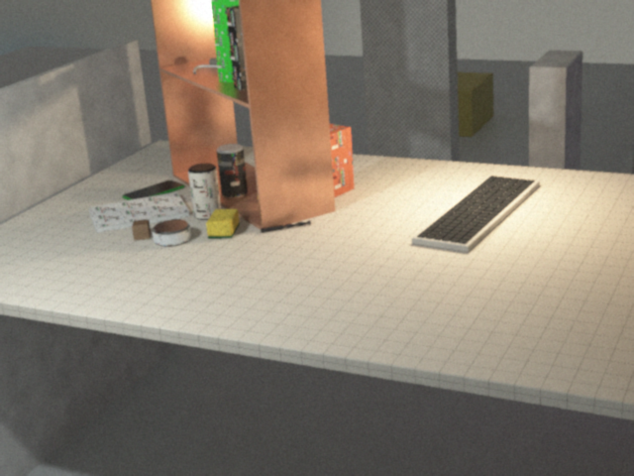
the spot at [262, 89] observed depth: 2.27 m.
the can at [171, 233] observed depth: 2.31 m.
the spot at [510, 412] observed depth: 2.90 m.
the phone at [155, 190] observed depth: 2.67 m.
the spot at [216, 107] observed depth: 2.79 m.
the spot at [285, 81] observed depth: 2.29 m.
camera-to-spot at [248, 162] distance: 2.86 m.
depth at the spot at [508, 157]: 4.95 m.
